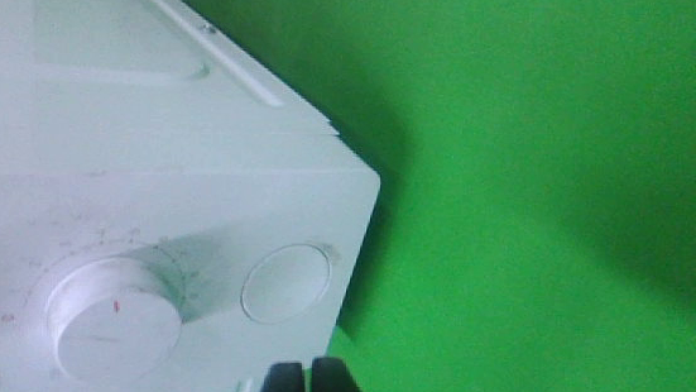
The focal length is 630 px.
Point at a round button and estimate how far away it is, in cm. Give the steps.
Pixel: (289, 278)
Opposite edges: (243, 304), (328, 261)
Apparent span = sqrt((328 - 243)^2 + (304 - 261)^2) = 95 px
True span: about 3.5 cm
Distance from the camera = focal length * true span / apparent span = 630 * 3.5 / 95 = 23.2 cm
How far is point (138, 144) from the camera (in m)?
0.194
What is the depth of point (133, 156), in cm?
18.6
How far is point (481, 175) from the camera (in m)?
0.203
